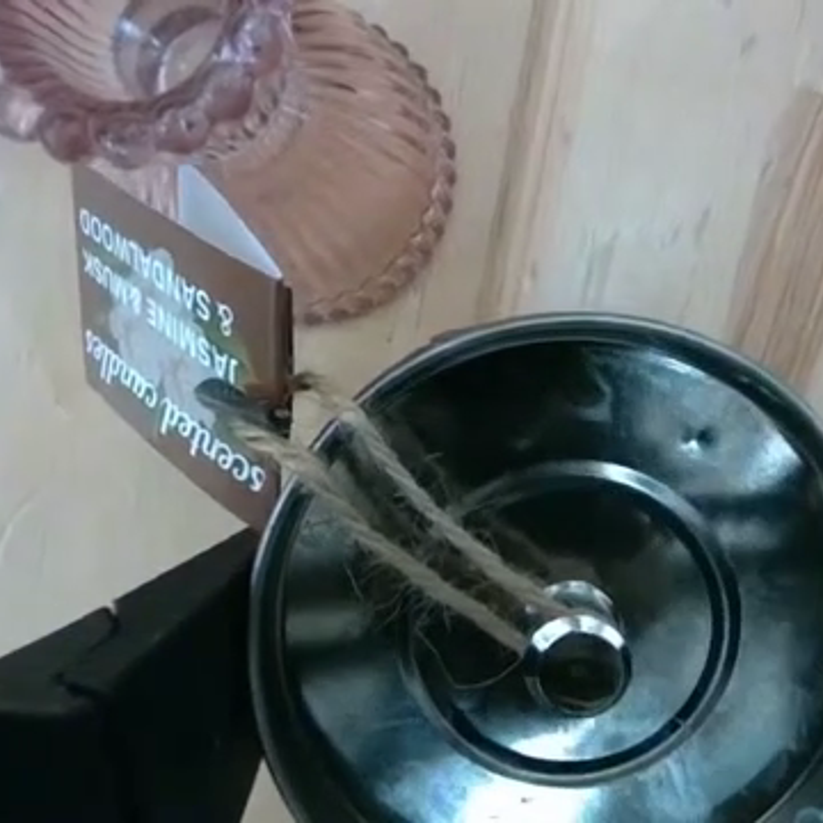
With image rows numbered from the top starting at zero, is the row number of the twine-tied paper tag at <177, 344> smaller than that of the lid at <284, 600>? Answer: yes
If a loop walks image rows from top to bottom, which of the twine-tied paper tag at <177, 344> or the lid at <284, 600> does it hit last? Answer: the lid
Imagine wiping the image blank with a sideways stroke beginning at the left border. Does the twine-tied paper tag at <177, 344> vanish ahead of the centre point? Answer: yes
